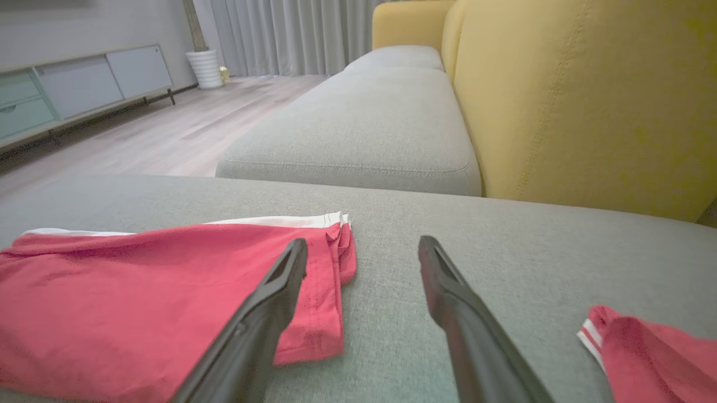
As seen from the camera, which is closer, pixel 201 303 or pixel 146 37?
pixel 201 303

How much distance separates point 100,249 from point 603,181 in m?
0.597

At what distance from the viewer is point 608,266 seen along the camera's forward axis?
0.237 meters

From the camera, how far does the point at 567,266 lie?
0.774 feet

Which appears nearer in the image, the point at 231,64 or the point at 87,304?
the point at 87,304

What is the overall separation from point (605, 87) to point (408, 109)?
0.433 m

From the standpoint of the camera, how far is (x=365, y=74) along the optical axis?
1.115 meters

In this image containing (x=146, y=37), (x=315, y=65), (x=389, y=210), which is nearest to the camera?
(x=389, y=210)

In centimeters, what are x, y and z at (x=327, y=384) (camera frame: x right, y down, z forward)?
(-1.8, 9.6, 16.4)

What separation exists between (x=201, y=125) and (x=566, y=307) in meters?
2.270

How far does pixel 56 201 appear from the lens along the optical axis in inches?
15.14

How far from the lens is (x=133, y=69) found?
2072mm

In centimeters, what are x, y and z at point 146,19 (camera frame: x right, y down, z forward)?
(-197.4, -190.0, 244.3)

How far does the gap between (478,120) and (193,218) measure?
634mm

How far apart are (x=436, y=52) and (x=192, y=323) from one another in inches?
93.37

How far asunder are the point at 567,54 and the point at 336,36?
3.550 meters

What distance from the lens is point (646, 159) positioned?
0.357 meters

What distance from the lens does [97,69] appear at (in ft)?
6.032

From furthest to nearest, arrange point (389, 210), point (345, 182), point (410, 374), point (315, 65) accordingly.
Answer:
point (315, 65) > point (345, 182) > point (389, 210) > point (410, 374)

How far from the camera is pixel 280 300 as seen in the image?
3.19 inches

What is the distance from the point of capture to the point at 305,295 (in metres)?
0.190

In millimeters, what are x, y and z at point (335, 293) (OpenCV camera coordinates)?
(-17, 49, 194)

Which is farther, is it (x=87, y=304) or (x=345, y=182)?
(x=345, y=182)
